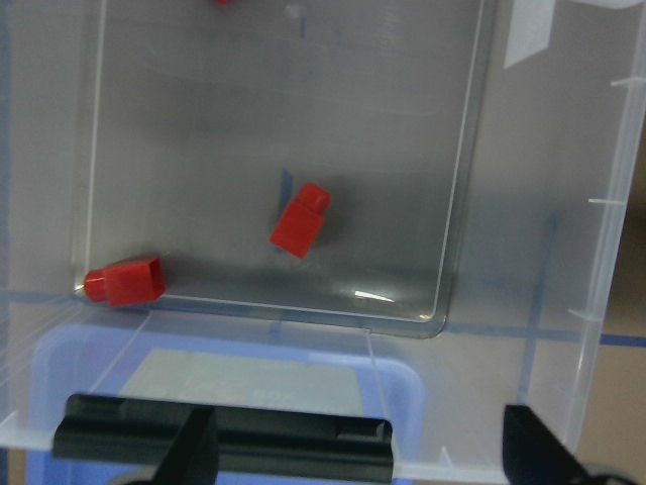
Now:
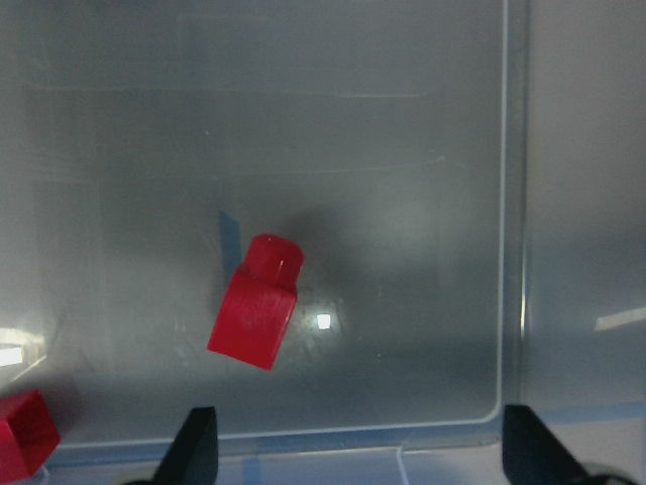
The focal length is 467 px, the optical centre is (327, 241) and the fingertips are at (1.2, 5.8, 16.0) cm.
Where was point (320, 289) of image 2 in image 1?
[336, 224]
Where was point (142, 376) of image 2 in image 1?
[221, 259]
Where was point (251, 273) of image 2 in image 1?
[300, 202]
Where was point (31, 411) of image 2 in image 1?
[156, 267]
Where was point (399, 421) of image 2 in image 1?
[371, 313]
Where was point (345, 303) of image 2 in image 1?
[349, 234]
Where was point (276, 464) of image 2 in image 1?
[291, 327]
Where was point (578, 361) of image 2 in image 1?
[487, 295]
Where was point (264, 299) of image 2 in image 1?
[306, 217]
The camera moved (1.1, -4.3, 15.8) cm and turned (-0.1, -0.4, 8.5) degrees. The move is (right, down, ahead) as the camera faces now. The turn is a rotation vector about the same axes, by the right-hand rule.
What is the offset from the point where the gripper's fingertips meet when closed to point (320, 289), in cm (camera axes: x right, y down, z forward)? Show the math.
In image 1: (336, 224)
Lens distortion: small
With the camera's turn undone = (336, 224) rotated by (0.1, 0.4, -8.5) degrees = (337, 222)
Shift in y = 222 − 289 = -67 px
Pixels from centre = 222 − 241 = -19 px
Depth = (focal length × move down − pixels from centre × move ahead) ÷ shift = (467 × (-4.3) − (-19) × 15.8) ÷ (-67) = (-2008.1 − (-300.2)) ÷ (-67) = -1707.9 ÷ (-67) = 25.5 cm
Right of the camera = (x − centre x) × depth ÷ focal length = (320 − 327) × 25.5 ÷ 467 = -0.4 cm
Down from the camera = (y − centre y) × depth ÷ focal length = (289 − 241) × 25.5 ÷ 467 = 2.6 cm
From the fingertips = (right, down, depth) − fingertips = (-0.4, 2.6, 25.5) − (1.2, 5.8, 16.0) = (-1.6, -3.2, 9.5) cm
Between the fingers? no
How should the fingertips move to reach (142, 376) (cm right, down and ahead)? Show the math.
In image 1: (221, 259)
Lens distortion: small
With the camera's turn undone = (221, 259) rotated by (0.1, 0.4, -8.5) degrees = (228, 273)
Shift in y = 273 − 376 = -103 px
Pixels from centre = 273 − 241 = 32 px
Depth = (focal length × move down − pixels from centre × move ahead) ÷ shift = (467 × (-4.3) − 32 × 15.8) ÷ (-103) = (-2008.1 − 505.6) ÷ (-103) = -2513.7 ÷ (-103) = 24.4 cm
Right of the camera = (x − centre x) × depth ÷ focal length = (142 − 327) × 24.4 ÷ 467 = -9.7 cm
Down from the camera = (y − centre y) × depth ÷ focal length = (376 − 241) × 24.4 ÷ 467 = 7.1 cm
From the fingertips = (right, down, depth) − fingertips = (-9.7, 7.1, 24.4) − (1.2, 5.8, 16.0) = (-10.9, 1.3, 8.4) cm
Between the fingers? no
